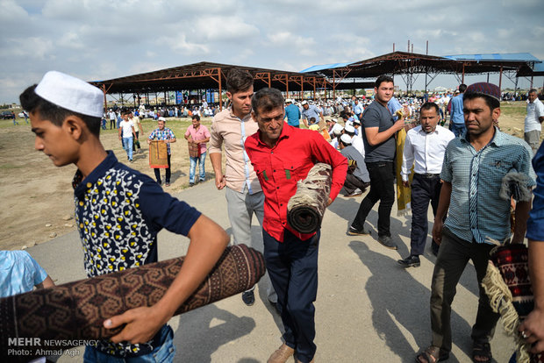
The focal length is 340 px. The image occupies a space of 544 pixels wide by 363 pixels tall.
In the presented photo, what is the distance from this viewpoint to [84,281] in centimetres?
122

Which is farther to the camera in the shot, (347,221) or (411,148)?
(347,221)

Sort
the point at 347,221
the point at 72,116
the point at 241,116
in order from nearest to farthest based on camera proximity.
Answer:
1. the point at 72,116
2. the point at 241,116
3. the point at 347,221

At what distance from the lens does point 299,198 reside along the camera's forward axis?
2133mm

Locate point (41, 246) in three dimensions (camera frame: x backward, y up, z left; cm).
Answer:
(-555, -107, 377)

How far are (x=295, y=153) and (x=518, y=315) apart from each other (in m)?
1.69

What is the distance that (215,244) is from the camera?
1.28 metres

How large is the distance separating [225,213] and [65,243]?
285cm

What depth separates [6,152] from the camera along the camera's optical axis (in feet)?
58.6

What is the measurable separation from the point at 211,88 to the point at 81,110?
50220 millimetres

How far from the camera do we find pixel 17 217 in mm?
7711

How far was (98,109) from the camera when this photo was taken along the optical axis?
1.44 meters

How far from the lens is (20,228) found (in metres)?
6.89

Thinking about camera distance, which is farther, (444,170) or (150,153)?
(150,153)

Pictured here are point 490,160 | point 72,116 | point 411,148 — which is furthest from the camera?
point 411,148

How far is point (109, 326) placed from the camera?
1.16m

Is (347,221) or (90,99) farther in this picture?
(347,221)

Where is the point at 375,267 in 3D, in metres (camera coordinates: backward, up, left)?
(-4.48, -1.14, -1.37)

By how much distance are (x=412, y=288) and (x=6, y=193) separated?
11212 mm

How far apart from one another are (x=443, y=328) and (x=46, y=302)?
2.78 m

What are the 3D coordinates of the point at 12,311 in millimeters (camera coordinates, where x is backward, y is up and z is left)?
(-1051, -403, 803)

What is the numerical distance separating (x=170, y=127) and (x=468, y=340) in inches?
1112

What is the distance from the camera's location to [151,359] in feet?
5.10
